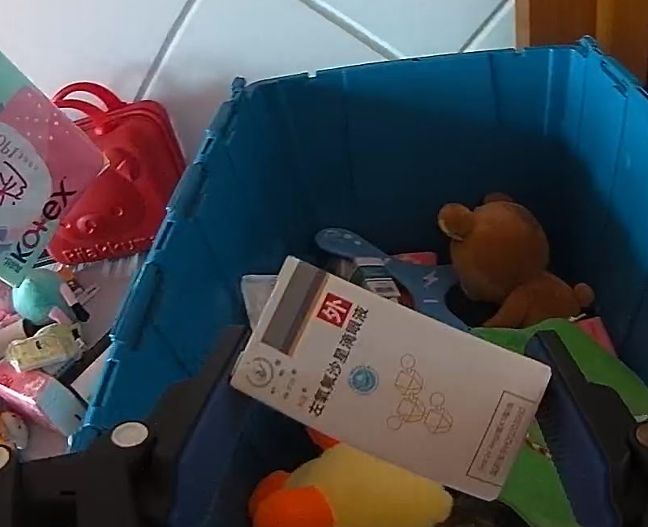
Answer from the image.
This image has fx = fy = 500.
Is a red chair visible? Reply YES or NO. NO
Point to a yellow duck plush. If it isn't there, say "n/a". column 348, row 519
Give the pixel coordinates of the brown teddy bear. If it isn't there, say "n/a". column 510, row 259
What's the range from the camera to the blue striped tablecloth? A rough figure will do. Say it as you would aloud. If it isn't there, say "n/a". n/a
